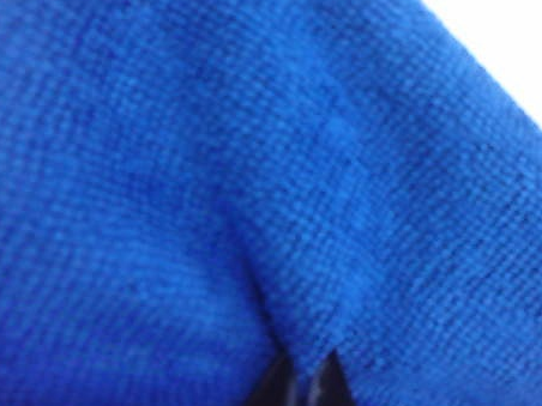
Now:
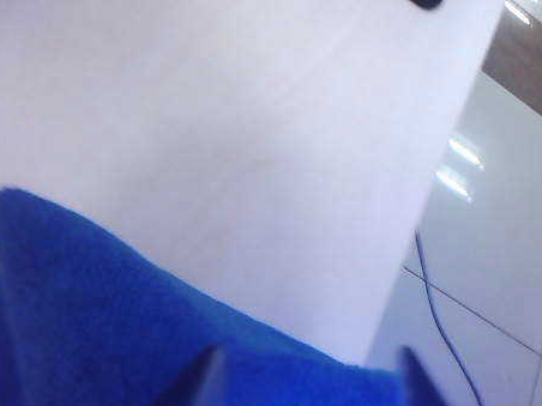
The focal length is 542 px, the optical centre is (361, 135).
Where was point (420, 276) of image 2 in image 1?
hidden
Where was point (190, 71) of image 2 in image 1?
out of view
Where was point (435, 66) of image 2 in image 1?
out of view
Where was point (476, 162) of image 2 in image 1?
hidden
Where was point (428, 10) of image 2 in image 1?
out of view
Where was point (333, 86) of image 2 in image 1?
out of view
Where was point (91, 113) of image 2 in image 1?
out of view
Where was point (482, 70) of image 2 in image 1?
out of view
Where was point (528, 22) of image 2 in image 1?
out of view
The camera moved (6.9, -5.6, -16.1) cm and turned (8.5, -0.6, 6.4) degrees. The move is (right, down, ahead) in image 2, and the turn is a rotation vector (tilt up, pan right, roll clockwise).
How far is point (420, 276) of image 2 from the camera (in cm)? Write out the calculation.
Same point in image 1: hidden, so can't triangulate
Depth ≈ 128.0 cm
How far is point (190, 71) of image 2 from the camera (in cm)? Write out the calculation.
Same point in image 1: out of view, so can't triangulate
Depth ≈ 30.1 cm
